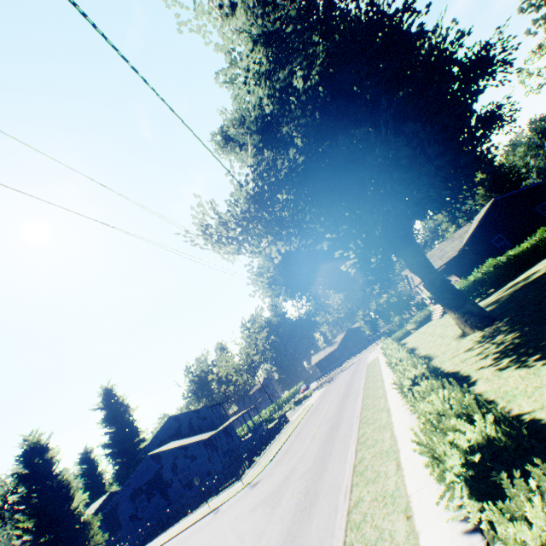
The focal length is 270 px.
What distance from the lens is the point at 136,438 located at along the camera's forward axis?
182 feet

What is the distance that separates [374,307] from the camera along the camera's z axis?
50.4 meters

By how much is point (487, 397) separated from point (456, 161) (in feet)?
34.1

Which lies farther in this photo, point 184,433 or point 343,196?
point 184,433

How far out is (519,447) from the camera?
4992 millimetres

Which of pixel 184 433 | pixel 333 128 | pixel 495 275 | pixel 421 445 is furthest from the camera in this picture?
pixel 184 433

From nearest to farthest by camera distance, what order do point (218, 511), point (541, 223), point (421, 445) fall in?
point (421, 445), point (218, 511), point (541, 223)

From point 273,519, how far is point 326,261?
1269 centimetres

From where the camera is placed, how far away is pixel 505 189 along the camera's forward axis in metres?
38.7

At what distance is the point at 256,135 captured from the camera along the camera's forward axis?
1210cm

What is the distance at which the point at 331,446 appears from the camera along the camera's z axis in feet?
48.5

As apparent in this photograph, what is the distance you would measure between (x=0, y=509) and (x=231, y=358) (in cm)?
4573

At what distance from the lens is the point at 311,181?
11820 mm

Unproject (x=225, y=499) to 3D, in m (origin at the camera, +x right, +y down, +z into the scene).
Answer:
(-3.36, 16.09, 19.39)

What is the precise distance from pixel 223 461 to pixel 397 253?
35.8m

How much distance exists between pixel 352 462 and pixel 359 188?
11172mm

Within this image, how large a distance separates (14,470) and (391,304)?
5525 cm

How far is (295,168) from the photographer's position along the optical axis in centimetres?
1144

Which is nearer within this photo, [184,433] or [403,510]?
[403,510]

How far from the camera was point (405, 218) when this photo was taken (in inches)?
622

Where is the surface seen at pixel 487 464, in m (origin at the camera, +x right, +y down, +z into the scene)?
(3.75, 3.35, 4.78)

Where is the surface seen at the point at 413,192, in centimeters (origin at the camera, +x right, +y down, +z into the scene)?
(609, -350, 1184)

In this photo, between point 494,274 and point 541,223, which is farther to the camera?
point 541,223
